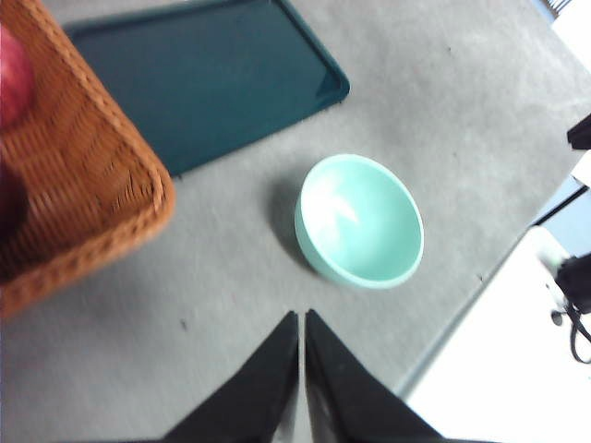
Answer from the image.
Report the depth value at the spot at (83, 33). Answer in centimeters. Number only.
37.2
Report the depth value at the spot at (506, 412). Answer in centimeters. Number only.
40.3
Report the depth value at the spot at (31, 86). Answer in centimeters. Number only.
28.3
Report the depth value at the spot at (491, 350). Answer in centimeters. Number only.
42.7
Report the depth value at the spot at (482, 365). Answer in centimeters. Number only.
41.4
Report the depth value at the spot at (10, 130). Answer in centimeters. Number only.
30.8
